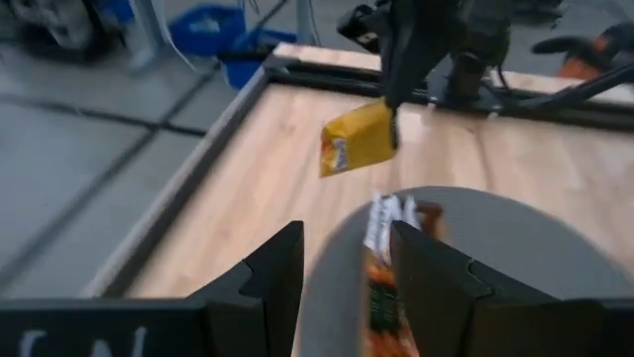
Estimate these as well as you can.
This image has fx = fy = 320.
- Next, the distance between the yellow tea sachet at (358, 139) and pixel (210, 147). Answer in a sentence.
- The distance of the yellow tea sachet at (358, 139) from pixel (210, 147) is about 29.3 cm.
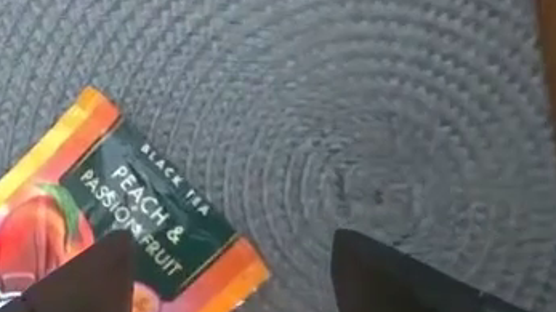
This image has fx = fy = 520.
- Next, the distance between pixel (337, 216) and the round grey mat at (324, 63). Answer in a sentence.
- The distance of pixel (337, 216) from the round grey mat at (324, 63) is about 4.0 cm.
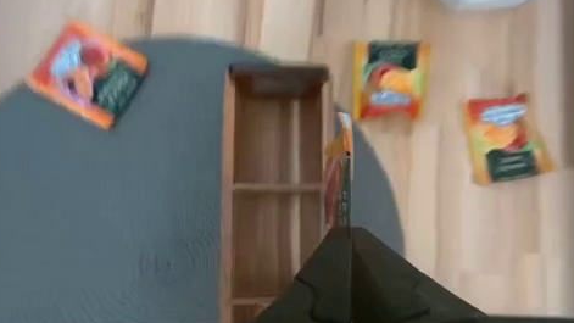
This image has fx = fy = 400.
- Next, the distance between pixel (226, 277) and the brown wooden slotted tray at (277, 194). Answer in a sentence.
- The distance of pixel (226, 277) from the brown wooden slotted tray at (277, 194) is about 7.8 cm.
